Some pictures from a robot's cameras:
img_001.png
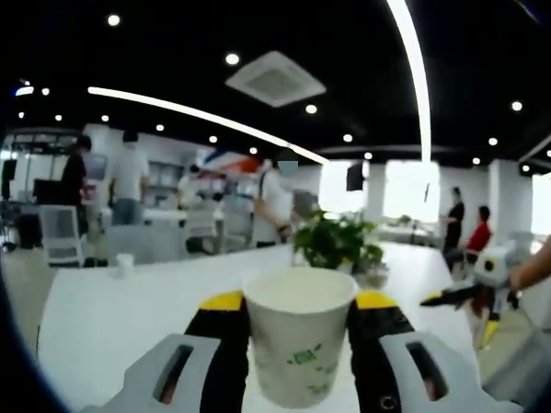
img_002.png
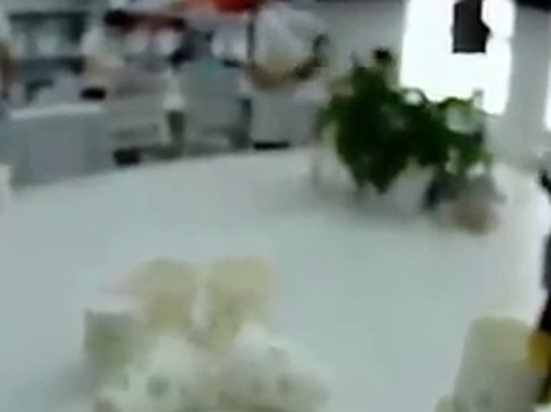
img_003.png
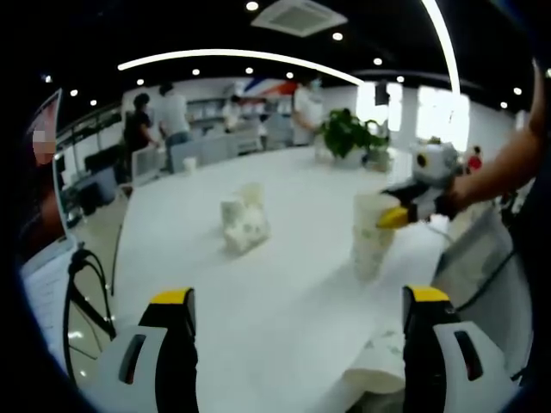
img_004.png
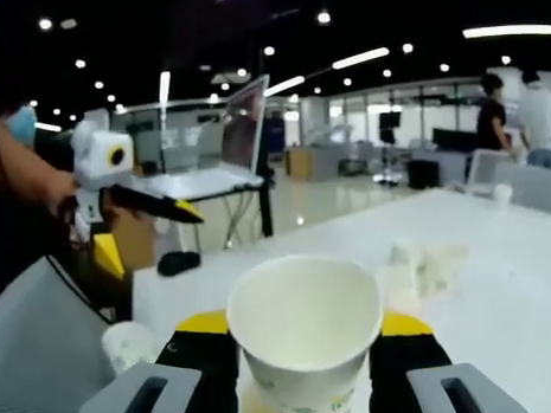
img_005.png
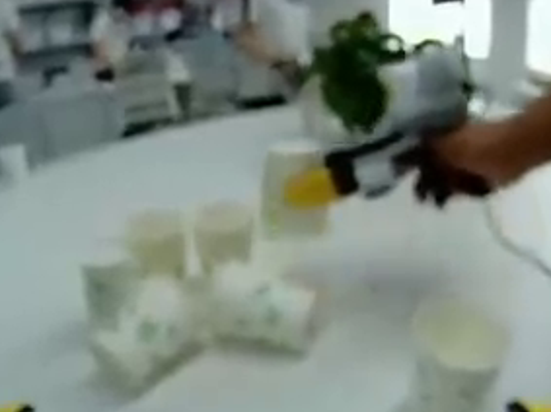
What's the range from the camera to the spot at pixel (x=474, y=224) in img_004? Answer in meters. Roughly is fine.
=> The depth is 0.6 meters.
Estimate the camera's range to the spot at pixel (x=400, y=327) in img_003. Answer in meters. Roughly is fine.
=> Its depth is about 0.2 meters.
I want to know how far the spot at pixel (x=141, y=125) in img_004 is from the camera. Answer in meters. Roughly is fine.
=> Its depth is about 5.3 meters.
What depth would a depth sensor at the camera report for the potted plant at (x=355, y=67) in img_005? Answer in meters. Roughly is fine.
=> Maybe 0.8 meters.
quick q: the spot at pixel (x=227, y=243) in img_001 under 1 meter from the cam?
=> nope
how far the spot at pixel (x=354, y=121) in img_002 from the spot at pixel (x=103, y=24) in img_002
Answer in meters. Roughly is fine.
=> approx 3.6 meters
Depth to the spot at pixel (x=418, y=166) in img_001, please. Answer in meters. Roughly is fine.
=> 4.4 meters or so.
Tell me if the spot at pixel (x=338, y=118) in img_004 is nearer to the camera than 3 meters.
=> nope
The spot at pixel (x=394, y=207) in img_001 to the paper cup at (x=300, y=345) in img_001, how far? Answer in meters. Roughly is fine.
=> My estimate is 5.8 meters.
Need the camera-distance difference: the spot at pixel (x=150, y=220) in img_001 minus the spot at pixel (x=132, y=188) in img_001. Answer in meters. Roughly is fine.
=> Close to 0.5 meters.
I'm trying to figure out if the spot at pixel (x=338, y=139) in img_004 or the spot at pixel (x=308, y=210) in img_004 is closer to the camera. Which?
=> Closer: the spot at pixel (x=308, y=210) in img_004
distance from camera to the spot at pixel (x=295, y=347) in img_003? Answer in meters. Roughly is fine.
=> Close to 0.2 meters.
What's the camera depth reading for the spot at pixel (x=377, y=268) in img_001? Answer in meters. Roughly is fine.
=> 0.7 meters from the camera.
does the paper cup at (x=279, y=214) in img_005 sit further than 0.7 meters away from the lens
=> nope
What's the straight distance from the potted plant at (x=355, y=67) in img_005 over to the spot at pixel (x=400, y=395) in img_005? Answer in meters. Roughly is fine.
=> Looks like 0.7 meters.
